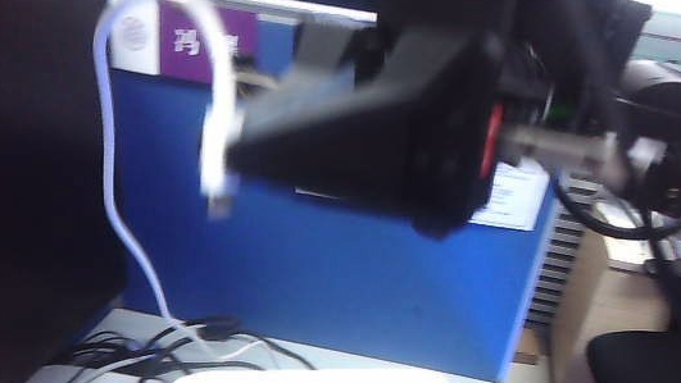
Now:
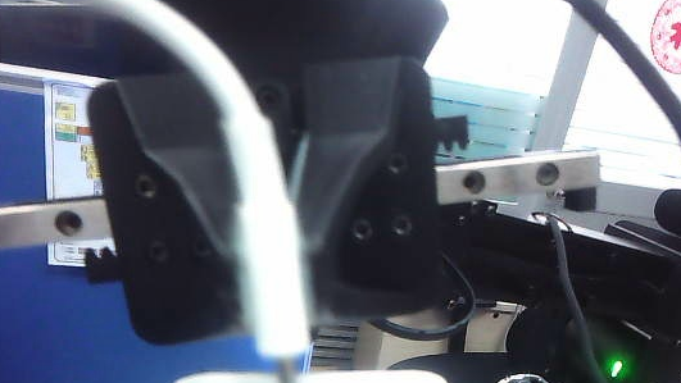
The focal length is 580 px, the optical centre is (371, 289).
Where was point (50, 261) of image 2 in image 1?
[297, 190]
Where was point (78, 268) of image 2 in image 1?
[321, 197]
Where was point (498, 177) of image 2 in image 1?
moved
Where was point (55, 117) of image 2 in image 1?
hidden
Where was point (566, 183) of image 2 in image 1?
moved
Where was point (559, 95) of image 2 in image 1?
out of view
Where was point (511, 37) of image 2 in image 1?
out of view
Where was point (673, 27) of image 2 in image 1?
out of view
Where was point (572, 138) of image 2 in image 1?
out of view
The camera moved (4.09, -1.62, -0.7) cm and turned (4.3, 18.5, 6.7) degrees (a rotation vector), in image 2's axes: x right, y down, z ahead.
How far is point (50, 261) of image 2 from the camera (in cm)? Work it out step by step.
In image 1: (297, 190)
Lens distortion: small
Without the rotation = (297, 190) rotated by (-4.3, -18.5, -6.7) degrees = (83, 249)
Disparity in x = 83 - 50 = 33 px
Pixels from centre = 83 - 371 = -288 px
Depth = (focal length * move right - pixels from centre * move ahead) / disparity = (580 * 4.09 - (-288) * (-0.7)) / 33 = (2372.2 - 201.6) / 33 = 2170.6 / 33 = 65.8 cm
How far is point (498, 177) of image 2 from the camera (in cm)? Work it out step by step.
In image 1: it moved, so can't triangulate
Depth ~ 16.1 cm
